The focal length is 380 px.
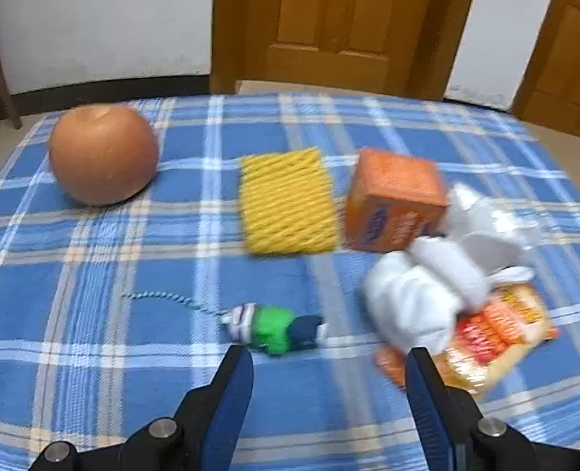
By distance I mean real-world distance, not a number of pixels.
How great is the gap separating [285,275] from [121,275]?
3.68 inches

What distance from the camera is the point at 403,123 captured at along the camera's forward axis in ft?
1.107

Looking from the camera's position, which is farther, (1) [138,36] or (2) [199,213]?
(1) [138,36]

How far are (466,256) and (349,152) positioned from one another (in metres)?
0.158

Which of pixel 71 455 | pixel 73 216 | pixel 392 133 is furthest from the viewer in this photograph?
pixel 392 133

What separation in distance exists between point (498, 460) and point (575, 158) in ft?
6.976

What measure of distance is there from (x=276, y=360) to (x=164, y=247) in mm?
96

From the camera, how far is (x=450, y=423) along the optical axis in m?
0.073

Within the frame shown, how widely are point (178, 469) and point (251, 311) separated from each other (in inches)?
4.01

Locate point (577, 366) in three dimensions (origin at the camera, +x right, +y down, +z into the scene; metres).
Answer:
(0.167, 0.076, 0.166)

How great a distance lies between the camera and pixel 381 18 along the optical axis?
1.441 m

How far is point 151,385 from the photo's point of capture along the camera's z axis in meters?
0.157

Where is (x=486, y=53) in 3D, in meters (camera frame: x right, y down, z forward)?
(0.795, -0.784, 1.307)

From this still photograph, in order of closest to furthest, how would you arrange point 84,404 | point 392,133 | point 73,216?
point 84,404 < point 73,216 < point 392,133

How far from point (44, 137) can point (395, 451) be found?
38.1 cm

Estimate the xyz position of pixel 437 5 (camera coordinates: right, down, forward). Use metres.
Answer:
(0.580, -0.979, 1.292)

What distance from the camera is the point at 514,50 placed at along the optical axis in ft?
4.193

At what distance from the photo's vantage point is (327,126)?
32.2 cm

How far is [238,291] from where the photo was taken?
19.8 cm

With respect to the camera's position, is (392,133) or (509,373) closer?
(509,373)

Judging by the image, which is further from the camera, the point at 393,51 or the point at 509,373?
the point at 393,51

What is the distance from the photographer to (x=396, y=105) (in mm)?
363

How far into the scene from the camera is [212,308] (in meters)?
0.189
